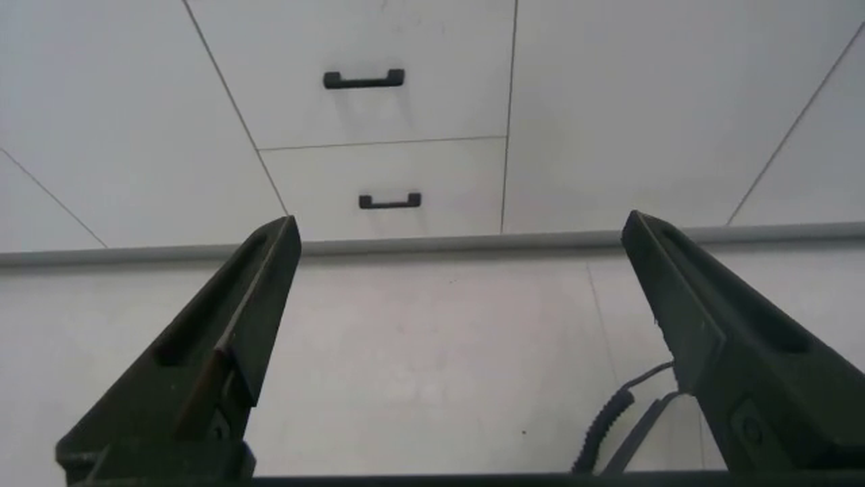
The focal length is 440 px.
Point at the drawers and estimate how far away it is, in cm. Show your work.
Position in the image: (392, 169)
Endpoints: (283, 196), (502, 185)
Apparent size = √((502 - 283)² + (196 - 185)²) = 219 px
Real size ≈ 37.0 cm
Distance from the camera = focal length · real size / apparent size = 440 · 37.0 / 219 = 74.3 cm
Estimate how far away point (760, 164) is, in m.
0.706
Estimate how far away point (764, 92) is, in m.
0.597
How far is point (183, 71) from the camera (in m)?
0.582
